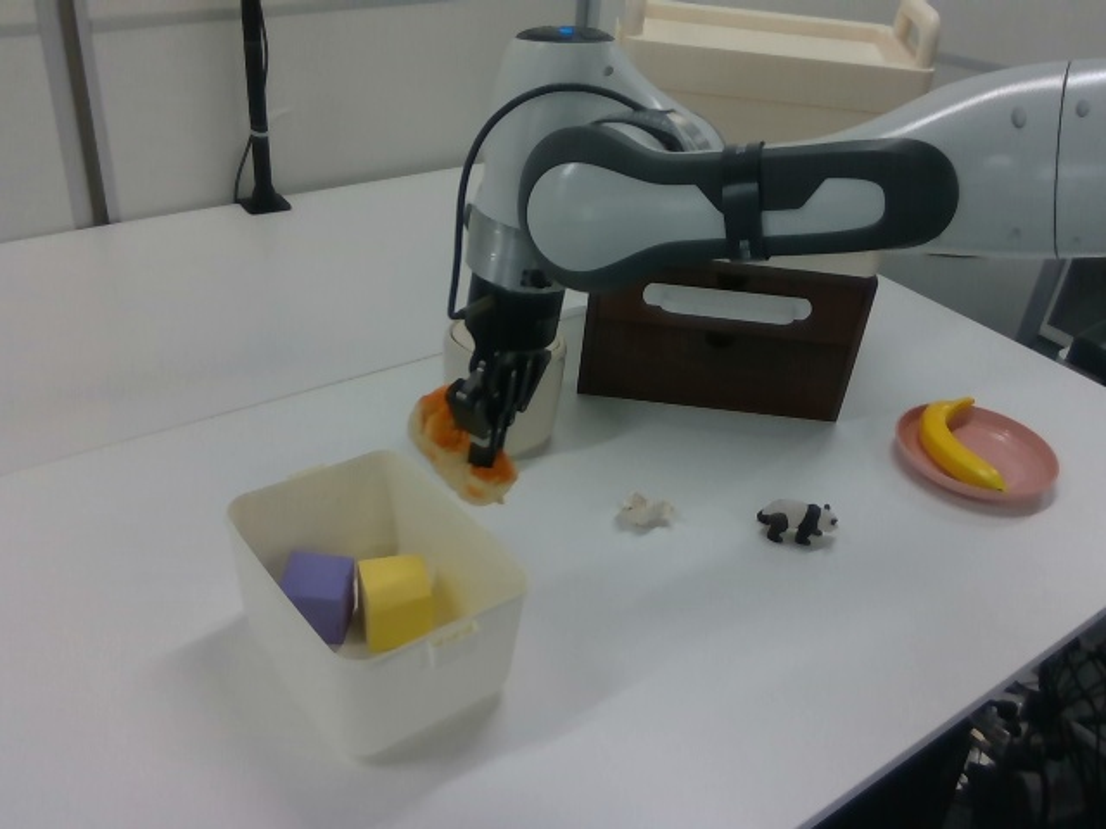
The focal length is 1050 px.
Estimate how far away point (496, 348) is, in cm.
81.1
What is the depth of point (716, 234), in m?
0.61
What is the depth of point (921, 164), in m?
0.57
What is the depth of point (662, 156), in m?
0.62
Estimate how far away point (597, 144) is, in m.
0.63
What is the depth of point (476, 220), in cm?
77.5
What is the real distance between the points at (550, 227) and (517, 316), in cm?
16.5
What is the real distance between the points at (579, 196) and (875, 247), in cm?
17.2
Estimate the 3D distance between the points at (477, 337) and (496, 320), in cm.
2.5
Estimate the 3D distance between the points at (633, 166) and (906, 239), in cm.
16.0
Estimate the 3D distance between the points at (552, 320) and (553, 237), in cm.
18.0
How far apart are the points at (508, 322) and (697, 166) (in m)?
0.24
